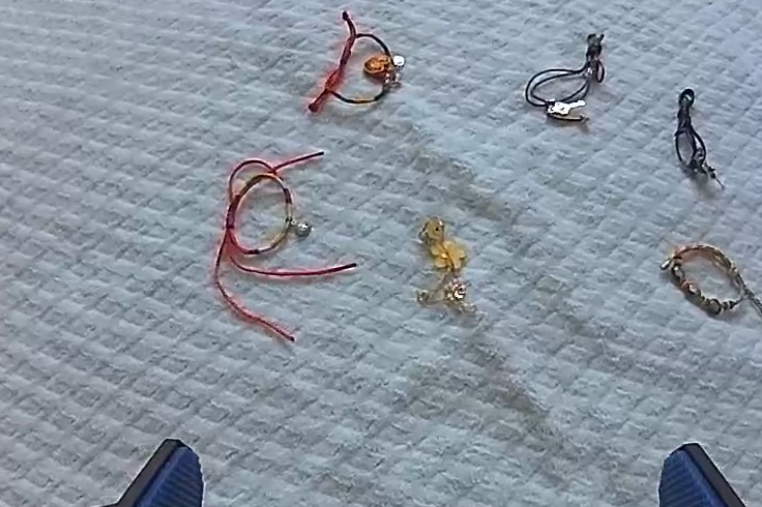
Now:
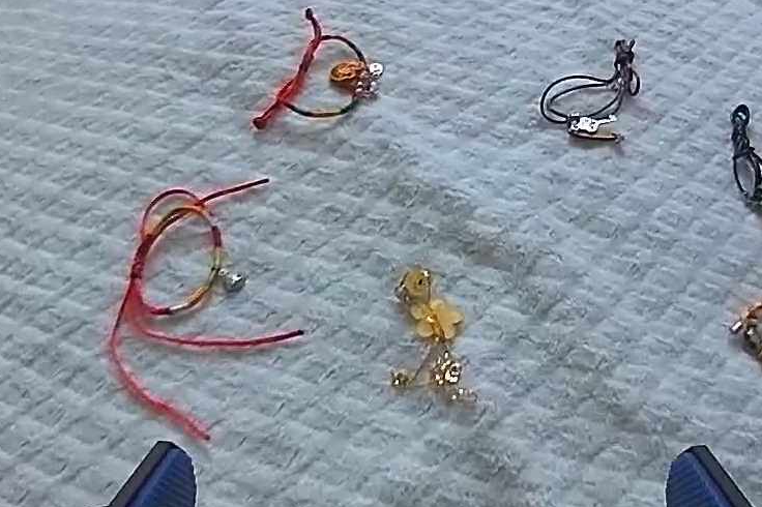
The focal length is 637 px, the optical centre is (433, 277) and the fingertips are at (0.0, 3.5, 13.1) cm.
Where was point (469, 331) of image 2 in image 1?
[470, 263]
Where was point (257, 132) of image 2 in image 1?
[311, 114]
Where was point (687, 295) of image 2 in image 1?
[630, 240]
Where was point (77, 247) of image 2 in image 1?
[178, 205]
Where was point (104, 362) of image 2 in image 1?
[210, 290]
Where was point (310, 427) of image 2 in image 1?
[362, 330]
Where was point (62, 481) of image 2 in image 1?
[185, 376]
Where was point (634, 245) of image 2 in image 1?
[591, 202]
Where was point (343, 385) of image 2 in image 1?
[384, 301]
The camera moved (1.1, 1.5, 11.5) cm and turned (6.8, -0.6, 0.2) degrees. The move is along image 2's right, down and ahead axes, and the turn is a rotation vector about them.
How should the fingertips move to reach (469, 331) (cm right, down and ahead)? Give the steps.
Same point in image 1: (470, 263)
Lens distortion: small
Without the rotation = (470, 263) rotated by (-6.8, 0.6, -0.2) degrees = (477, 339)
Disparity in x = 477 - 469 = 8 px, too small to triangulate
Estimated depth ~ 26.3 cm
Right of the camera = (x - centre x) * depth / focal length = (469 - 433) * 26.3 / 637 = 1.5 cm
Down from the camera = (y - centre y) * depth / focal length = (331 - 277) * 26.3 / 637 = 2.2 cm
From the fingertips = (right, down, depth) - fingertips = (1.5, 2.2, 26.3) - (0.0, 3.5, 13.1) = (1.5, -1.3, 13.2) cm
Between the fingers? no
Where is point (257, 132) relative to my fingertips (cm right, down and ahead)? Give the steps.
Same point in image 1: (311, 114)
Lens distortion: small
Without the rotation = (311, 114) rotated by (-6.8, 0.6, -0.2) degrees = (320, 193)
Disparity in x = 320 - 257 = 63 px
Pixels from centre = 320 - 433 = -113 px
Depth = (focal length * move right - pixels from centre * move ahead) / disparity = (637 * 1.1 - (-113) * 11.5) / 63 = (700.7 - (-1299.5)) / 63 = 2000.2 / 63 = 31.7 cm
Right of the camera ~ -9.2 cm
Down from the camera ~ -7.5 cm
From the fingertips = (right, down, depth) - fingertips = (-9.2, -7.5, 31.7) - (0.0, 3.5, 13.1) = (-9.2, -11.0, 18.6) cm
Between the fingers? no
